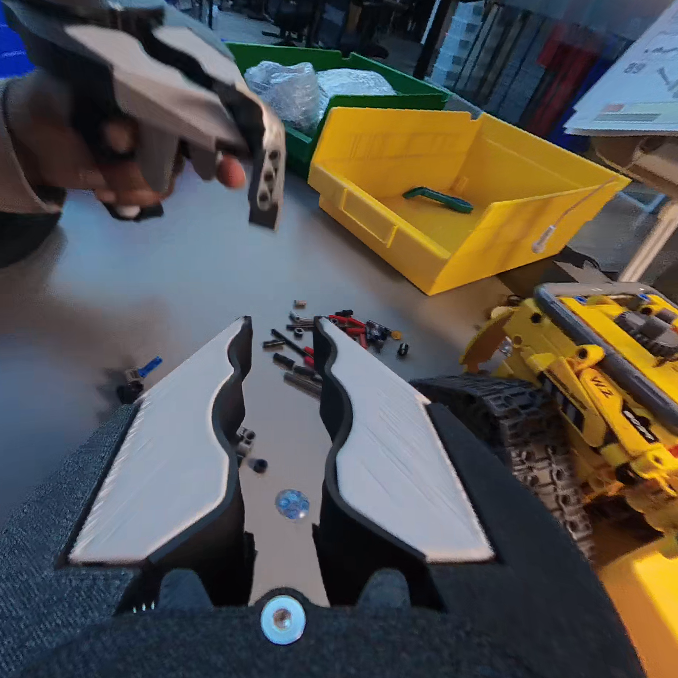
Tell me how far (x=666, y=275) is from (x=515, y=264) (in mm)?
2342

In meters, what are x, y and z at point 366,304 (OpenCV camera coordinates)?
(0.021, -0.029, 0.372)

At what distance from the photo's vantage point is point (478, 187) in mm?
623

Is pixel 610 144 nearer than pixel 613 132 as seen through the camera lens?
No

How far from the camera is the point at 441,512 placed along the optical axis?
7.1 cm

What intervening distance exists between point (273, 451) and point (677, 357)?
21.0 centimetres

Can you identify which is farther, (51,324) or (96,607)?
(51,324)

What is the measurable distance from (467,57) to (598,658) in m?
6.53

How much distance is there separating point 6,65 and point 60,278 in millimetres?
374

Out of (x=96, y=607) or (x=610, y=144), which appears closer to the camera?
(x=96, y=607)

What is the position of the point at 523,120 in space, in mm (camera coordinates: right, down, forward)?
(1937, -2345, 4832)

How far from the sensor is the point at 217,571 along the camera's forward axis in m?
0.17

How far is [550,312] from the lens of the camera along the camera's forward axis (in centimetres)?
21.0

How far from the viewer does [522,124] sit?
4820 mm

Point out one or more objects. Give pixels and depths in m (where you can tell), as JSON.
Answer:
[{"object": "yellow tracked bulldozer model", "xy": [614, 402], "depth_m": 0.177}, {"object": "yellow bin", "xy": [455, 196]}, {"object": "green bin", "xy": [378, 94]}]

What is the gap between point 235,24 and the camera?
4.51 metres

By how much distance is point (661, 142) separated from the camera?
30.2 cm

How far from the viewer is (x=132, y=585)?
5.3cm
